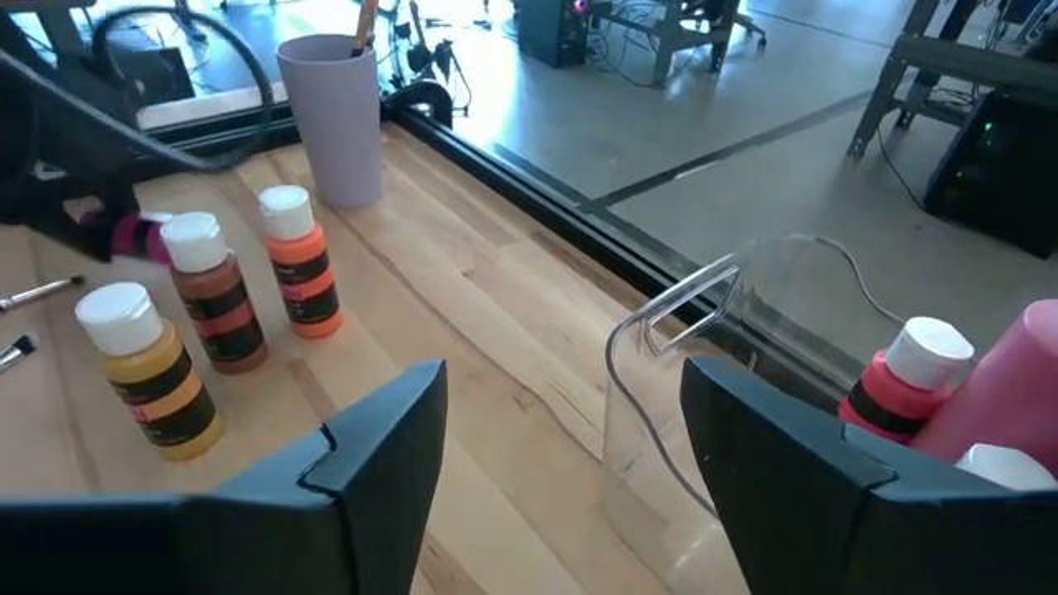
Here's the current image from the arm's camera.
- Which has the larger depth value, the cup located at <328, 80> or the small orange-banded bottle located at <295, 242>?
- The cup is more distant.
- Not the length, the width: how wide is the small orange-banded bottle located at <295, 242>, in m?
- It measures about 0.032 m.
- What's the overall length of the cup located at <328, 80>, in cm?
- It's about 14.5 cm long.
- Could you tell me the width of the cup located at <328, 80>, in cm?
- About 6.8 cm, judging by the image.
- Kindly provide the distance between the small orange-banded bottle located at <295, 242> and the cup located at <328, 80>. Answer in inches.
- Best guess: 6.4 in.
